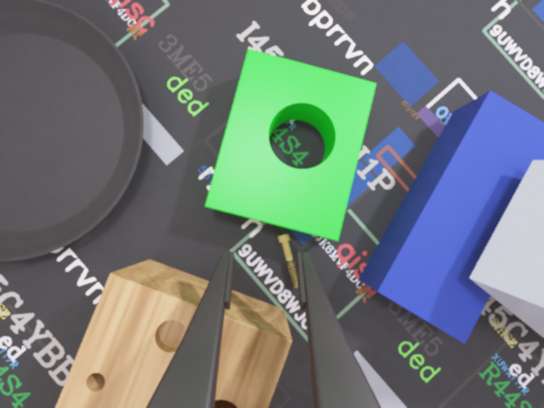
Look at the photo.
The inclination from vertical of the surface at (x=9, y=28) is 55°.
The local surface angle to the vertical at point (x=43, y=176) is 90°.
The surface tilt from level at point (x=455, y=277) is 0°.
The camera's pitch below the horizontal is 86°.
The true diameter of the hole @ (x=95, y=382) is 0.3in.
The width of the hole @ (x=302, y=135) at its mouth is 1.3in.
